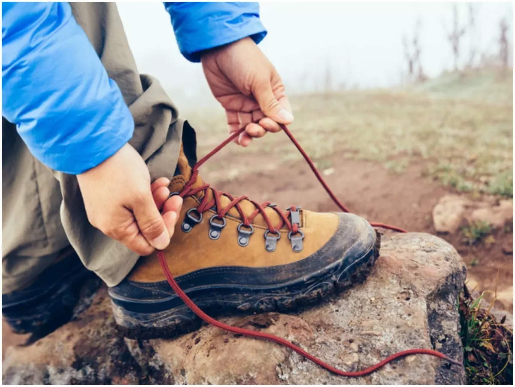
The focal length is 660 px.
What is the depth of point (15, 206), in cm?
72.3
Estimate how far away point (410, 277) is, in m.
0.714
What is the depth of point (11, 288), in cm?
75.4
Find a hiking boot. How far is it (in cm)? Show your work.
Position in the image: (240, 260)
Opposite edges: (108, 289), (376, 234)
Apparent span = sqrt((376 - 108)^2 + (289 - 234)^2) = 274 px
Physical span: about 29.0 cm
Distance = focal length * physical span / apparent span = 660 * 29.0 / 274 = 69.9 cm
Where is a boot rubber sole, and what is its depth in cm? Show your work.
Position in the image: (247, 299)
Opposite edges: (120, 330), (371, 268)
Apparent span = sqrt((371 - 120)^2 + (330 - 268)^2) = 259 px
Physical span: about 27.5 cm
Distance = focal length * physical span / apparent span = 660 * 27.5 / 259 = 70.1 cm
